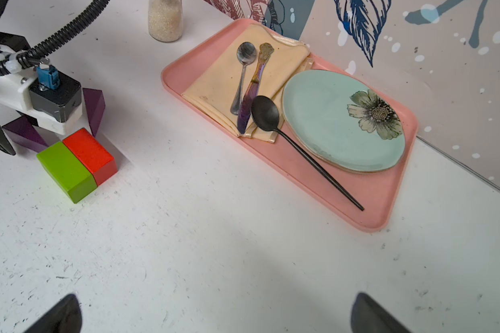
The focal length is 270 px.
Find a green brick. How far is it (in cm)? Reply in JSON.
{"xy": [75, 179], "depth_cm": 29.3}
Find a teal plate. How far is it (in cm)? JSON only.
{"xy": [332, 109], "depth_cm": 45.0}
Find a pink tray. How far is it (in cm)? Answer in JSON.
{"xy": [373, 188], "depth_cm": 38.2}
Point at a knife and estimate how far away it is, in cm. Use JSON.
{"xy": [265, 49], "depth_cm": 51.4}
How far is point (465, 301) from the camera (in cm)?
31.8
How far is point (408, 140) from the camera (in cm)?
44.5
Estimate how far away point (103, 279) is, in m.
0.27
